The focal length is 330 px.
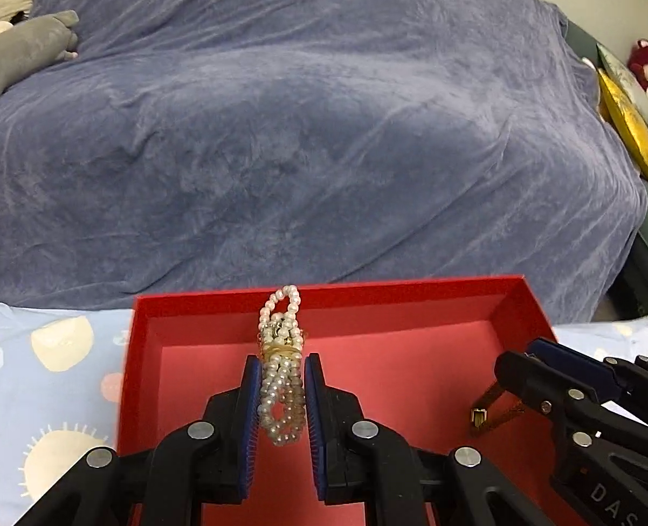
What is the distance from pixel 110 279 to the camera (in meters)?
0.64

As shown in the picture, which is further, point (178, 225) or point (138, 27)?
point (138, 27)

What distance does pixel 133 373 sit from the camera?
12.7 cm

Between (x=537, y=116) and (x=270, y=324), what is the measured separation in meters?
0.92

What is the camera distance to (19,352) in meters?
0.15

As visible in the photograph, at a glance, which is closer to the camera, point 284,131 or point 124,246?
point 284,131

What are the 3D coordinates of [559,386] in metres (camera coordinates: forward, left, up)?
(0.101, -0.094, -0.045)

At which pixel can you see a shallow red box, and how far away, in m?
(198, 348), 0.181 m

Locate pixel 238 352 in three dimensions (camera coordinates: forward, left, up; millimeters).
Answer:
(184, 49, -52)

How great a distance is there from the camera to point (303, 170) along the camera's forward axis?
1.824 ft

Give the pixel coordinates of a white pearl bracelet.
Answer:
(282, 386)

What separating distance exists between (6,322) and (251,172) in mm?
448

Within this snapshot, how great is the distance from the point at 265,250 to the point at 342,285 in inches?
18.35

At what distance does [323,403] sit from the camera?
8.3 cm

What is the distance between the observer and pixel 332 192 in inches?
22.86

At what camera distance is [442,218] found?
0.63m

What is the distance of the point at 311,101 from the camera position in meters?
0.52

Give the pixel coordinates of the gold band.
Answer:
(487, 400)

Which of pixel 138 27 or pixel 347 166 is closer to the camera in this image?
pixel 347 166

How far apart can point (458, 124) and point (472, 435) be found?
0.57 metres

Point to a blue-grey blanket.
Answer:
[284,138]
